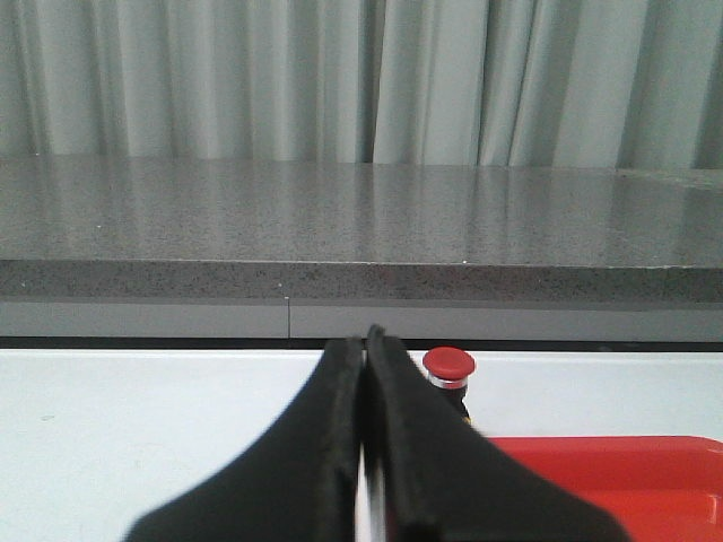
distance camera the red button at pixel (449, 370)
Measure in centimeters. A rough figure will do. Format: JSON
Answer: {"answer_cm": 40}
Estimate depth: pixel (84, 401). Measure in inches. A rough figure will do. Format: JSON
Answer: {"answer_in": 19}
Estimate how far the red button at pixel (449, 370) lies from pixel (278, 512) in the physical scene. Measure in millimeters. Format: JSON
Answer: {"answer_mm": 349}
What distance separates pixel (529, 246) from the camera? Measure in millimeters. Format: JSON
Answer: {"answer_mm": 610}
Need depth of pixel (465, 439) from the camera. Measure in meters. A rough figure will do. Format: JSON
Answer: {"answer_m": 0.08}
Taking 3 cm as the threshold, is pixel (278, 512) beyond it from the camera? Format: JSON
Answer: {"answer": true}
